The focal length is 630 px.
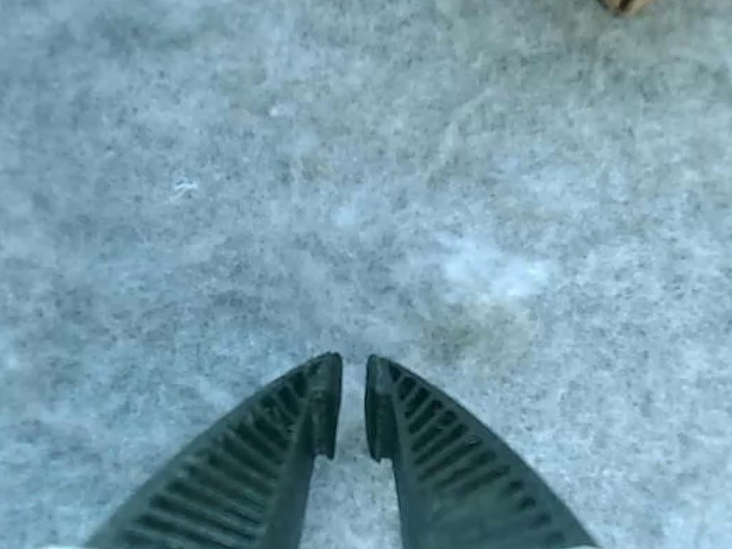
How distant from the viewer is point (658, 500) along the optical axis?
5.08 inches

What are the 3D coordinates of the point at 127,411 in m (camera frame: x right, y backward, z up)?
(-0.051, -0.138, -0.029)

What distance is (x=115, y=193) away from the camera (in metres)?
0.144

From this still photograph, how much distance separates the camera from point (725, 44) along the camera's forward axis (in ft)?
0.458

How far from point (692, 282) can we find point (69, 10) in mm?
154

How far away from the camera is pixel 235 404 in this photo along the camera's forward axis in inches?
5.38

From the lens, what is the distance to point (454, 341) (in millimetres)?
135

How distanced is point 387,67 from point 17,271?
3.70 inches

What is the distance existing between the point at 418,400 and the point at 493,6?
0.093 metres

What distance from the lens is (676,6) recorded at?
0.141 m

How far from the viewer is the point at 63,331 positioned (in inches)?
5.52

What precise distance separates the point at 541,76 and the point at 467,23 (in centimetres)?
2.1

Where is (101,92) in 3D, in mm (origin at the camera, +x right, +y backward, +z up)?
(-61, -146, 42)

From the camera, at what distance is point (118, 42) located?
0.148 metres

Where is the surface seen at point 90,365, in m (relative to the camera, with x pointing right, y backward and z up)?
(-0.059, -0.139, -0.019)

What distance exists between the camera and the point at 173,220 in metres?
0.142

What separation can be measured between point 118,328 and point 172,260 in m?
0.019
